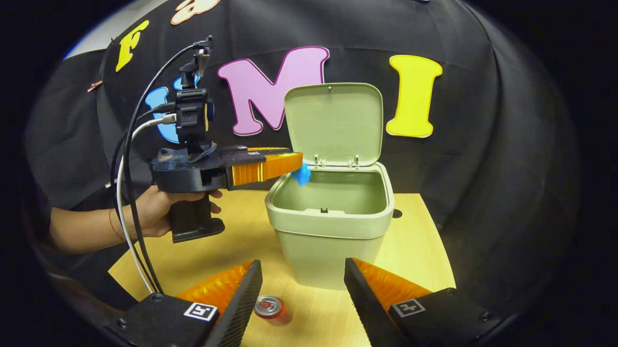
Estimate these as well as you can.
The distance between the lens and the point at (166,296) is 2 inches.
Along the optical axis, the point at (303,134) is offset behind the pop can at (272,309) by 6 inches.
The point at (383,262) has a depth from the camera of 17 inches.
